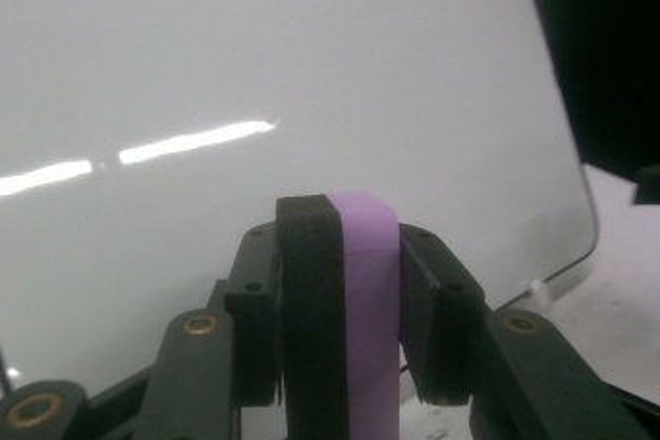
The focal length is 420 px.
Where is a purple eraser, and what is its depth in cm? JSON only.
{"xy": [367, 217], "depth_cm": 9.3}
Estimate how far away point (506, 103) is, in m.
0.295
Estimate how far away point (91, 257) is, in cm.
16.5
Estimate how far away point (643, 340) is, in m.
0.288
